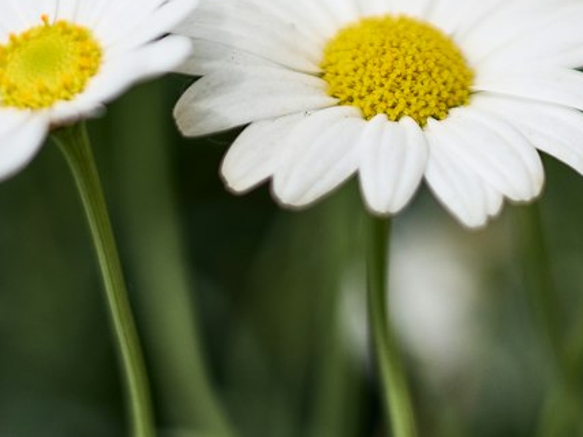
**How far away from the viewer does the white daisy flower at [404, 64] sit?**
27.2 cm.

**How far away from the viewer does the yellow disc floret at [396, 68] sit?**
27.2 cm.

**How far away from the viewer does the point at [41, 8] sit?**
26.9 cm.

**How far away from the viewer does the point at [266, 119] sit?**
26.2 cm.

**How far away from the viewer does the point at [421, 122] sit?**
26.9 cm.

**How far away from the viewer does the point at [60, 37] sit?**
26.4 cm.

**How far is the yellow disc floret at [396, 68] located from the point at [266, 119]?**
1.5 cm.

